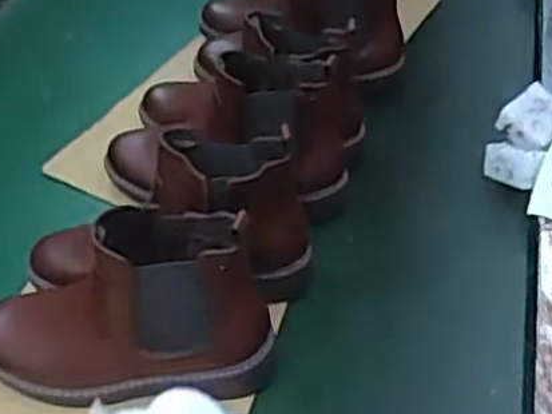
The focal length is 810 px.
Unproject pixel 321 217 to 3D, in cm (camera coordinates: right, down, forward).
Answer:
(4.7, 1.0, 83.7)

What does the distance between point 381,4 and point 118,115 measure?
0.324 metres

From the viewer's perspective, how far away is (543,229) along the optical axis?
751mm

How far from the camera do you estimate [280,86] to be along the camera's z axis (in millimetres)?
760

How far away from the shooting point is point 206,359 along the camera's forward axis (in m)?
0.642

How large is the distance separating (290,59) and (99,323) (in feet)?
1.006

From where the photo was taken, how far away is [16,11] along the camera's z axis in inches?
48.29

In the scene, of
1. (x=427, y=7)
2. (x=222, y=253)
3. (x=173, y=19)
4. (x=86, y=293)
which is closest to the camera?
(x=222, y=253)

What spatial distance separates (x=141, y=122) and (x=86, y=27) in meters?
0.531

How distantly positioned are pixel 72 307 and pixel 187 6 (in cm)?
93.5

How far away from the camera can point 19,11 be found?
4.034ft

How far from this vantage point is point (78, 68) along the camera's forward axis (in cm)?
135.0

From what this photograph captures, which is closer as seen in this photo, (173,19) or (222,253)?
(222,253)

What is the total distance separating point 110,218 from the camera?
2.027 ft

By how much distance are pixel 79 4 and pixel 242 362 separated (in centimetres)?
88.4

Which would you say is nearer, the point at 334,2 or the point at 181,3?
the point at 334,2

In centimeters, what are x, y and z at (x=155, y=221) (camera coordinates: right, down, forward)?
(-9.3, 1.1, 62.8)

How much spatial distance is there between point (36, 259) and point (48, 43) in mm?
641

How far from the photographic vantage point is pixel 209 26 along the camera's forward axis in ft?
3.427

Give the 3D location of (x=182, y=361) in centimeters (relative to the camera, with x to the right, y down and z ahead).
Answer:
(-7.4, 12.2, 64.2)

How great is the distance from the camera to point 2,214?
105.0cm

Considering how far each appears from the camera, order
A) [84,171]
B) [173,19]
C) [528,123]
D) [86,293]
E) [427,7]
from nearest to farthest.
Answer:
1. [86,293]
2. [528,123]
3. [84,171]
4. [427,7]
5. [173,19]

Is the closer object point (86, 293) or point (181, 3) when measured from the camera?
point (86, 293)
